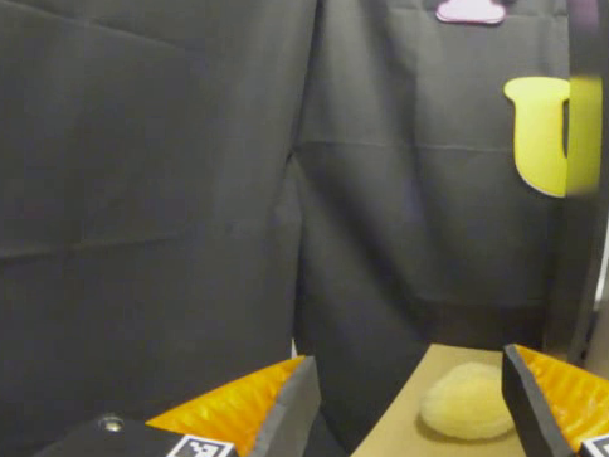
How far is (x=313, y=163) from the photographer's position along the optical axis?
38.46 inches

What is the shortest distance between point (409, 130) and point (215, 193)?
1.536 feet

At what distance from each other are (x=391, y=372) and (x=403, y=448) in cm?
46.8

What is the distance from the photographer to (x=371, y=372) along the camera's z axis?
106.2 cm

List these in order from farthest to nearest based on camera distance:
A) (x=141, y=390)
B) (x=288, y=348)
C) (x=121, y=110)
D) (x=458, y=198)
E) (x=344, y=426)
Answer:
1. (x=344, y=426)
2. (x=288, y=348)
3. (x=458, y=198)
4. (x=141, y=390)
5. (x=121, y=110)

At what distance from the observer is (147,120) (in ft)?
2.141

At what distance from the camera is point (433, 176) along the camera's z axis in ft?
2.867

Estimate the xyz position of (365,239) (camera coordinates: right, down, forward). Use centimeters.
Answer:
(14.6, 3.2, 96.9)

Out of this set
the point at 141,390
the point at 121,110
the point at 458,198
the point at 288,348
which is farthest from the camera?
the point at 288,348

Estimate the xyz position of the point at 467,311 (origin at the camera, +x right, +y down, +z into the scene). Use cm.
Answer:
(38.3, 24.5, 91.6)

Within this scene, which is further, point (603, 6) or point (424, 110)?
point (424, 110)

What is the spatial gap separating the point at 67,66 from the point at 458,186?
2.716 feet

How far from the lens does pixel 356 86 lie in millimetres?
928

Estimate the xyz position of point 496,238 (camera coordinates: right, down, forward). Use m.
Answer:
(0.429, 0.038, 0.840)

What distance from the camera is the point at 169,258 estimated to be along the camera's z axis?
731 mm

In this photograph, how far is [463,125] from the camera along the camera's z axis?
83.3 cm

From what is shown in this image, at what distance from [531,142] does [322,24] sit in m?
0.659

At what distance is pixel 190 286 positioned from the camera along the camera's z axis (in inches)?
30.48

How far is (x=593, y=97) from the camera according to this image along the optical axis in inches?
14.18

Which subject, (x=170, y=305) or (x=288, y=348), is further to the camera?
(x=288, y=348)

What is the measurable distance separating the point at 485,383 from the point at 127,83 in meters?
0.837

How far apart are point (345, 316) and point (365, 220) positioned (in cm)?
29.8

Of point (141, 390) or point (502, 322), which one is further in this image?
point (502, 322)
